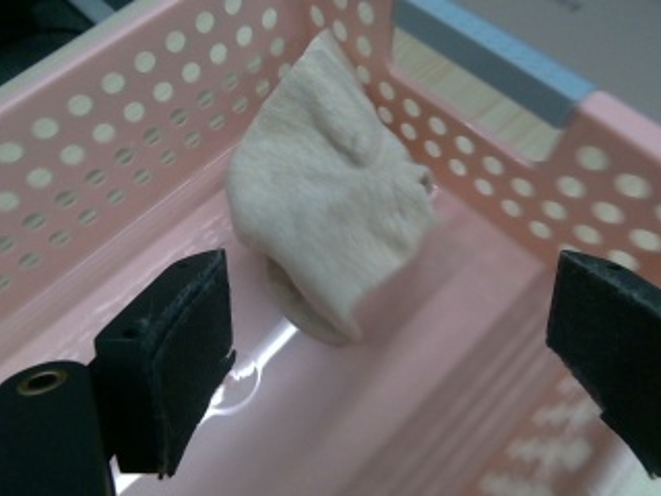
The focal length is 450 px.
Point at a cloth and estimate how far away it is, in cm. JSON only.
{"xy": [327, 195], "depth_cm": 16.7}
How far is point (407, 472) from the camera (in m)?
0.17
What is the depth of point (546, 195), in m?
0.17
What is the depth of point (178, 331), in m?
0.07
